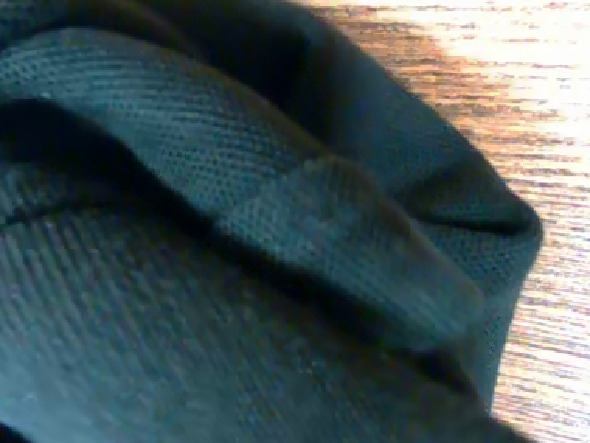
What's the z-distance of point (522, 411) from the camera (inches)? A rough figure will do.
4
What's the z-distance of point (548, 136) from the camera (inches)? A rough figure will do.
3
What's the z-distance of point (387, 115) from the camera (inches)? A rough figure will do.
3
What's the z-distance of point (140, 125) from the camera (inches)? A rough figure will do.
2
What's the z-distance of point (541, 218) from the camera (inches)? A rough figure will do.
3
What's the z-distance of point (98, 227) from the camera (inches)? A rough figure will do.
2
